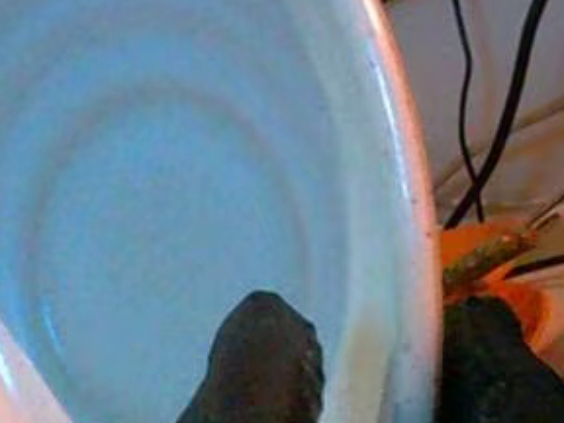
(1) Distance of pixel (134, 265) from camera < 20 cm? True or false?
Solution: true
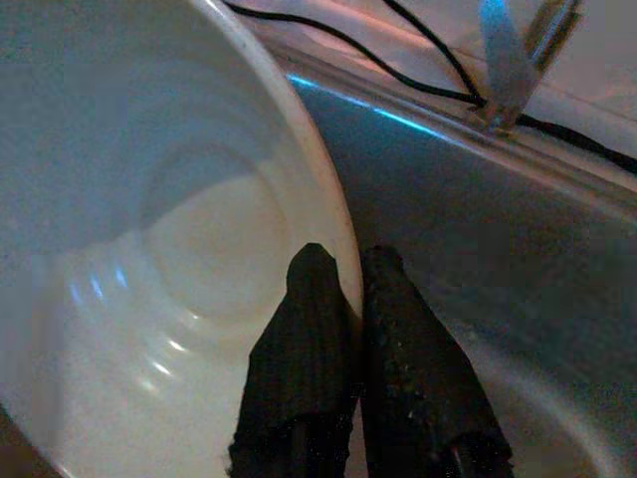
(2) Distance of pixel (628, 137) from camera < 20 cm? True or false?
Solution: false
